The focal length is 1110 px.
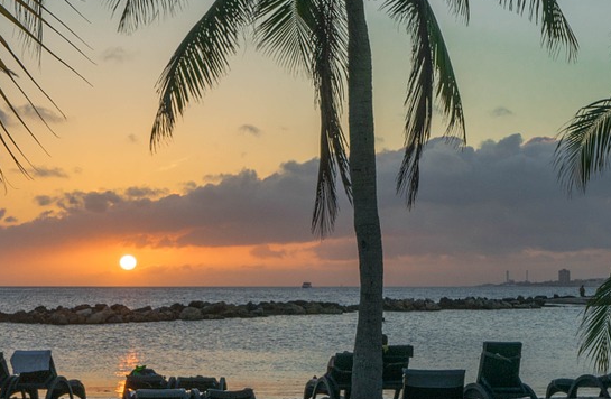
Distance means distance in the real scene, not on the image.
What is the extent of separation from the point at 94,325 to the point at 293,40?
172 ft

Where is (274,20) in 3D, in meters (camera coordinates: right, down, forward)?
(-0.38, -2.14, 13.18)

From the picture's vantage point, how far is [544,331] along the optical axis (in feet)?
188

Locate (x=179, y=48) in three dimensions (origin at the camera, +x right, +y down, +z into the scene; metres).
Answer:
(-1.33, -1.59, 11.64)

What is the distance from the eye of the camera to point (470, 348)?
43173 millimetres

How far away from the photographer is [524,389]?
48.9ft

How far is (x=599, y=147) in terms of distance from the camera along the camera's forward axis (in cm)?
1357

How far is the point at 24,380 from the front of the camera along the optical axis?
18393mm

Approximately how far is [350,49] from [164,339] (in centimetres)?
3875

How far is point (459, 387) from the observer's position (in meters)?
11.0

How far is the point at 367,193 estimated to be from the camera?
11450 millimetres

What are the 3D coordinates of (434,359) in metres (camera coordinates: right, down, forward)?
(4.03, 4.95, 35.53)

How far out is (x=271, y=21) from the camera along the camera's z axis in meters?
13.2

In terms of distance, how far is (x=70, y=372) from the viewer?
30044 millimetres
